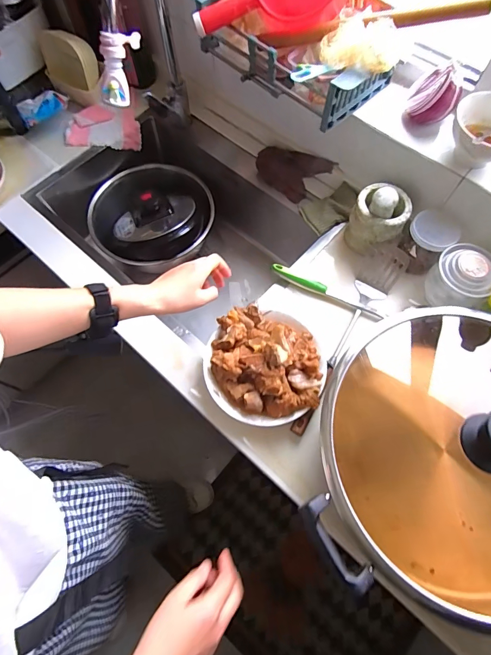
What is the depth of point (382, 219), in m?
0.646
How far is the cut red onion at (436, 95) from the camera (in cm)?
62.7
